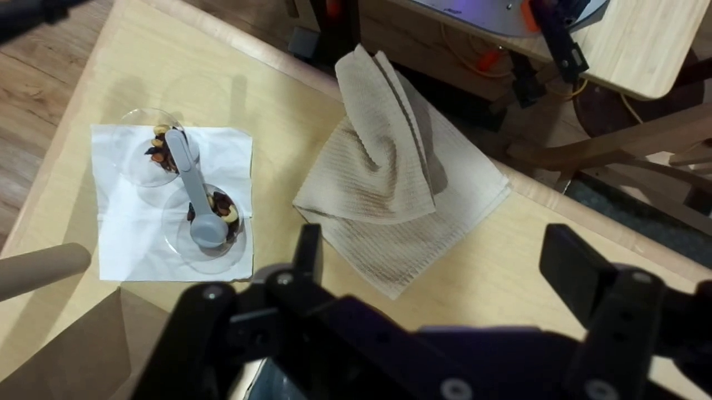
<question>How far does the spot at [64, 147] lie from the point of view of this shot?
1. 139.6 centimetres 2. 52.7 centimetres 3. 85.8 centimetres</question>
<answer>2</answer>
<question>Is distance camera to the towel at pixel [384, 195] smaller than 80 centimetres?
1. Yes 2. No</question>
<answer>1</answer>
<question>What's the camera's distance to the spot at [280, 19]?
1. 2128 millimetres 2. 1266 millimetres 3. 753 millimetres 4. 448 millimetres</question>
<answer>2</answer>
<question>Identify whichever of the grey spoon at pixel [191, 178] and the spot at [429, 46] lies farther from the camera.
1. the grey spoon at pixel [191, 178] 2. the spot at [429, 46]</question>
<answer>2</answer>
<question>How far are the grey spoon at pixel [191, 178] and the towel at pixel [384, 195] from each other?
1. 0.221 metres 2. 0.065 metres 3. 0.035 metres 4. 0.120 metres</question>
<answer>1</answer>
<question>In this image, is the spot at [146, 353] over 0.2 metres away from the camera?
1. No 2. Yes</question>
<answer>2</answer>
